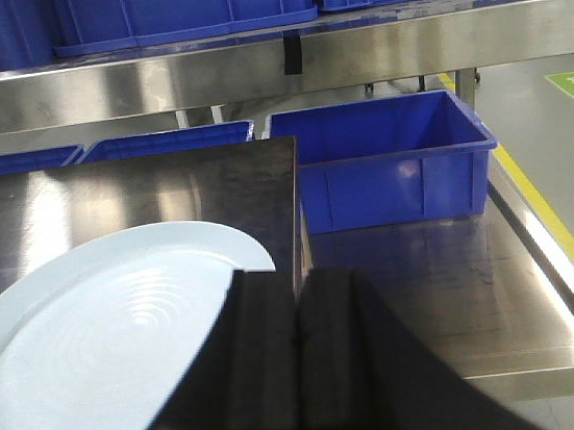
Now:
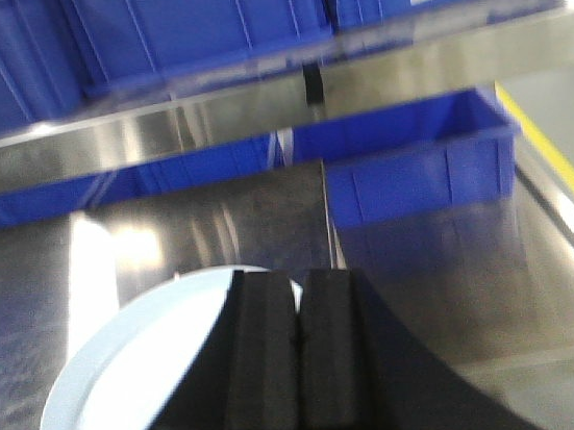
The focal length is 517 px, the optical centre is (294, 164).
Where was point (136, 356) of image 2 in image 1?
[72, 301]
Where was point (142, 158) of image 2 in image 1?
[106, 117]
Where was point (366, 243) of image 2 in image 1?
[334, 246]
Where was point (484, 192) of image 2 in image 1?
[456, 204]
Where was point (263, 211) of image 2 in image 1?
[228, 177]
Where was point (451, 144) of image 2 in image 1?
[427, 152]
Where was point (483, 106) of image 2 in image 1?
[461, 119]
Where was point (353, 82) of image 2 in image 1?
[334, 55]
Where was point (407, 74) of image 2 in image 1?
[388, 50]
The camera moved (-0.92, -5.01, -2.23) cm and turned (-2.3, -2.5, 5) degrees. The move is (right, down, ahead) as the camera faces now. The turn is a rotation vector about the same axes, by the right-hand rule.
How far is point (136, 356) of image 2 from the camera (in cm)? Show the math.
In image 1: (72, 301)
Lens distortion: small
Corrected for the turn = (72, 301) rotated by (2.3, 2.5, -5) degrees = (112, 294)
Shift in y = 294 - 356 = -62 px
Pixels from centre = 294 - 164 = 130 px
Depth = (focal length × move down - pixels from centre × move ahead) / shift = (517 × (-5.01) - 130 × (-2.23)) / (-62) = (-2590.17 - (-289.9)) / (-62) = -2300.27 / (-62) = 37.1 cm
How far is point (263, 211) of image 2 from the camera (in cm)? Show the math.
In image 1: (228, 177)
Lens distortion: small
Corrected for the turn = (228, 177) rotated by (2.3, 2.5, -5) degrees = (251, 161)
Shift in y = 161 - 211 = -50 px
Pixels from centre = 161 - 164 = -3 px
Depth = (focal length × move down - pixels from centre × move ahead) / shift = (517 × (-5.01) - (-3) × (-2.23)) / (-50) = (-2590.17 - 6.69) / (-50) = -2596.86 / (-50) = 51.9 cm
